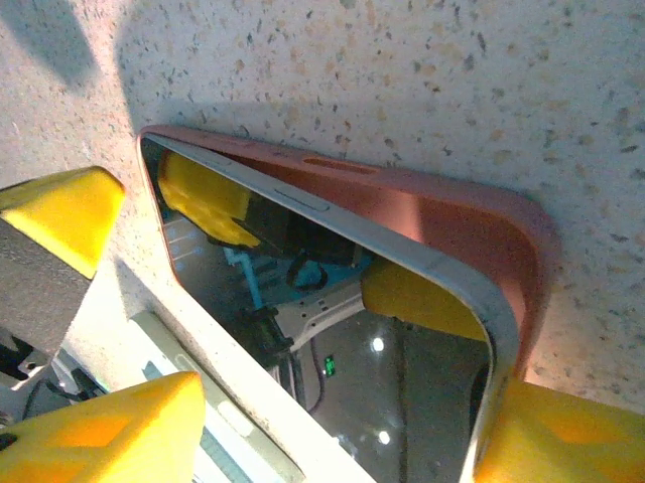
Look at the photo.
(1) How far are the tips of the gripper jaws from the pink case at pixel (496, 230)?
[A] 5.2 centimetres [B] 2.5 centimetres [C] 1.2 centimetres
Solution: A
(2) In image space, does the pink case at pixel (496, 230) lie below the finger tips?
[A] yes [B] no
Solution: B
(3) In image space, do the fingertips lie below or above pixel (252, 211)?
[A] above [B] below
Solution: B
